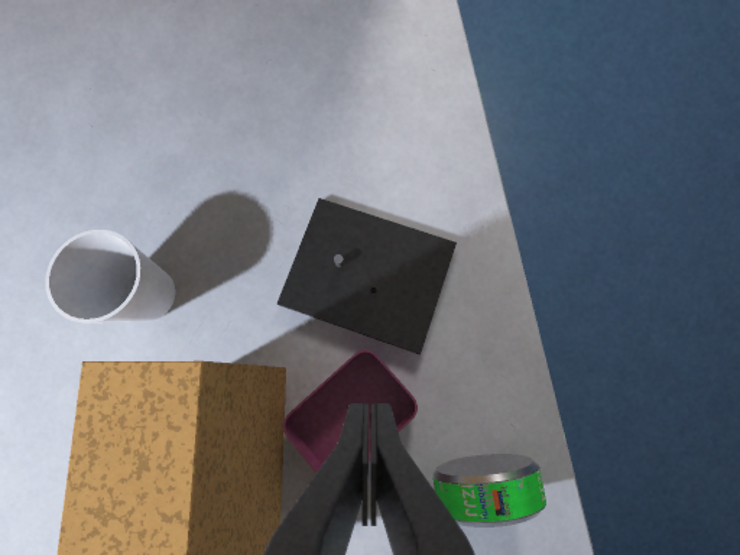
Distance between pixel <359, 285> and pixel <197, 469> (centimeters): 24.2 cm
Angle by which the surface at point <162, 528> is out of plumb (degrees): 90 deg
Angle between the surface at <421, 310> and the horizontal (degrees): 0 deg
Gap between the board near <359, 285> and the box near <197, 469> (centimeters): 5.3 cm
